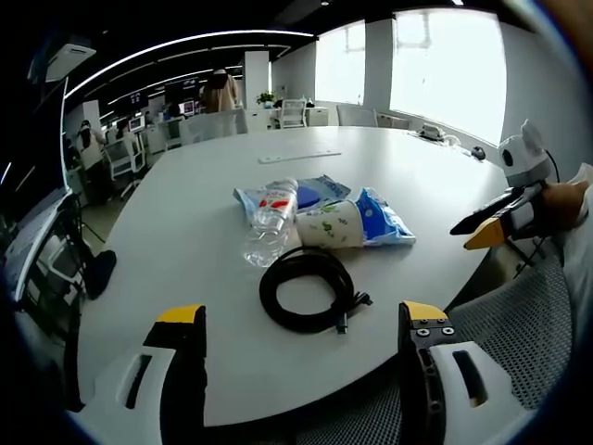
Question: How far away does the bottle sit from the point where this was shot?
Answer: 10.1 inches

Question: How far away does the paper cup sit from the point where this was shot?
Answer: 9.7 inches

Question: Confirm or deny: the paper cup is wider than 3 inches.
Answer: no

